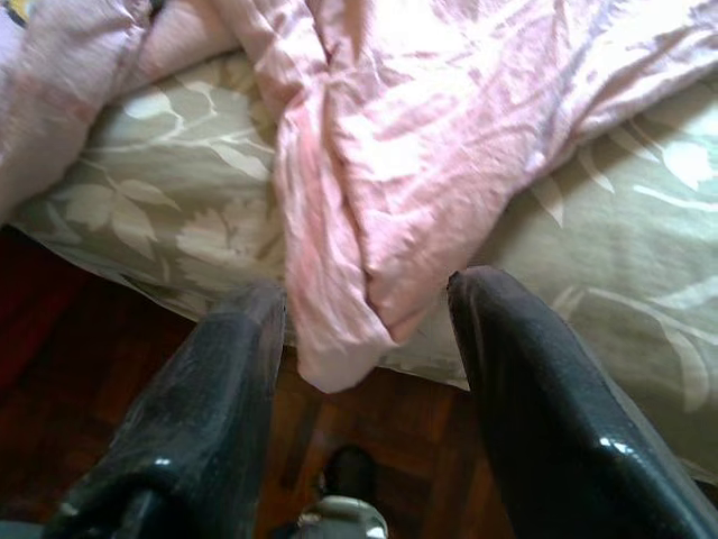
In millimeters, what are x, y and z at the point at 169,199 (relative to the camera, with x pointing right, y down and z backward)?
(-119, -43, -289)

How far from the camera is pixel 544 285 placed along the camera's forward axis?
26.1 centimetres

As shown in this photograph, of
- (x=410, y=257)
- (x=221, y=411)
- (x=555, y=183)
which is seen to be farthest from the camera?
(x=555, y=183)

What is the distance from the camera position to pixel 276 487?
0.652 m

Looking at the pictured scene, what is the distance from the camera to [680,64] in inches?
9.58

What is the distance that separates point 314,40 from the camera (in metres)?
0.254

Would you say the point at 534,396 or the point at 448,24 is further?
the point at 448,24

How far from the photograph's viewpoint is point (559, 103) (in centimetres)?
22.9

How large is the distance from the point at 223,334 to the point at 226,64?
0.846ft

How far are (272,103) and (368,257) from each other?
11.4cm

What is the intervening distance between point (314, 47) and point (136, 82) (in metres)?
0.114

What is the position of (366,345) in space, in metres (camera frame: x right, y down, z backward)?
(0.006, 0.042, -0.237)

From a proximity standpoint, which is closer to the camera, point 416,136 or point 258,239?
point 416,136

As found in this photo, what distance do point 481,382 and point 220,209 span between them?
9.19 inches

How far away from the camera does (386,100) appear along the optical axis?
23.4 centimetres

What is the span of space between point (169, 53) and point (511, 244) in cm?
23.5

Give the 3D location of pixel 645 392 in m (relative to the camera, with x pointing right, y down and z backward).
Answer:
(0.177, 0.077, -0.269)

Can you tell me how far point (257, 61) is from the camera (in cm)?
26.7

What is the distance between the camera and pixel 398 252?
0.727 feet

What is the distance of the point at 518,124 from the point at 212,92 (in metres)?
0.184

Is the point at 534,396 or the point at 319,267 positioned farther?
the point at 319,267

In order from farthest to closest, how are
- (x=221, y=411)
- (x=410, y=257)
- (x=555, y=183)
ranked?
(x=555, y=183), (x=410, y=257), (x=221, y=411)

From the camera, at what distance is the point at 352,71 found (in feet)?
0.786
